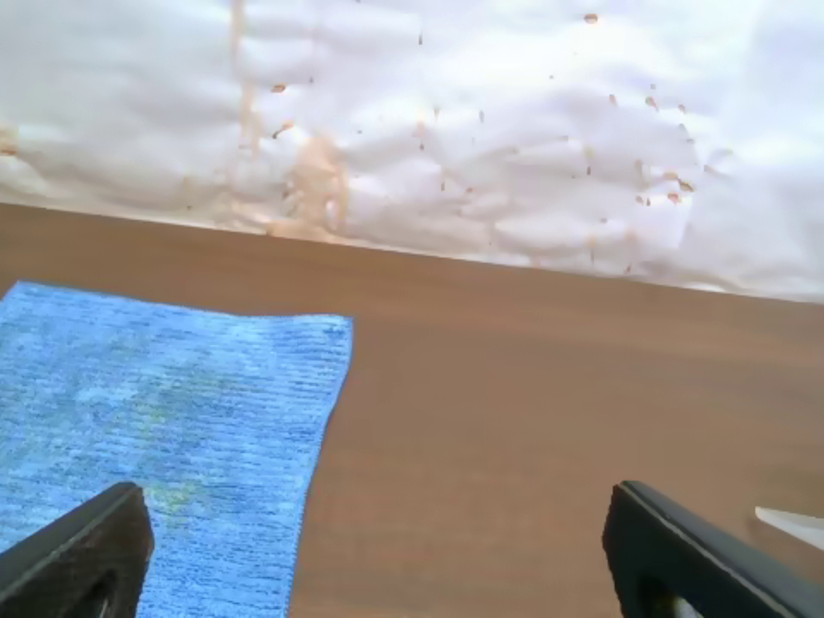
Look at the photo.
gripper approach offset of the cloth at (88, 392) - 22cm.
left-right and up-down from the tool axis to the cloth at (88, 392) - Left 20cm, then down 14cm.
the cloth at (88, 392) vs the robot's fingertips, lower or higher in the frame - Higher.
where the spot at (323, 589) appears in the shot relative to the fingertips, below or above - Below.
